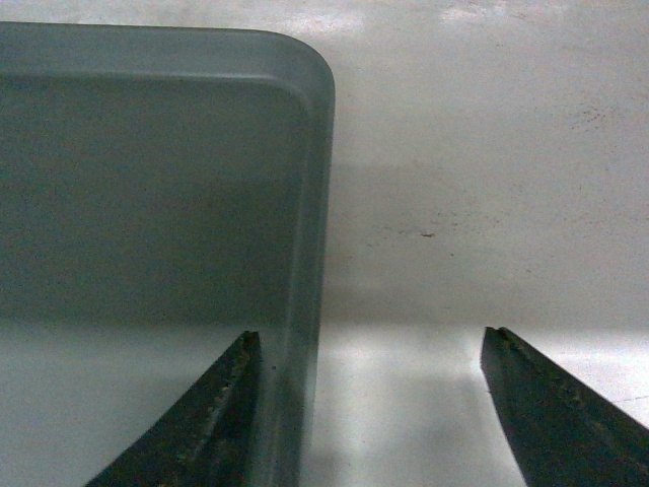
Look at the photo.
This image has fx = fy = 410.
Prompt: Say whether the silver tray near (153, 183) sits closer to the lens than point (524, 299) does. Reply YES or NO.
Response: NO.

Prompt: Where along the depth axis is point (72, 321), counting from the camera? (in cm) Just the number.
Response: 11.1

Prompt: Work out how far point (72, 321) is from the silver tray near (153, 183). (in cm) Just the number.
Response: 5.2

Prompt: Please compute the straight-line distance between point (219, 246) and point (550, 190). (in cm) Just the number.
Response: 11.4

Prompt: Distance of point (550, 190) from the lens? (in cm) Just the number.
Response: 14.1

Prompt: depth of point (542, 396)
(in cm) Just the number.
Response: 7.7

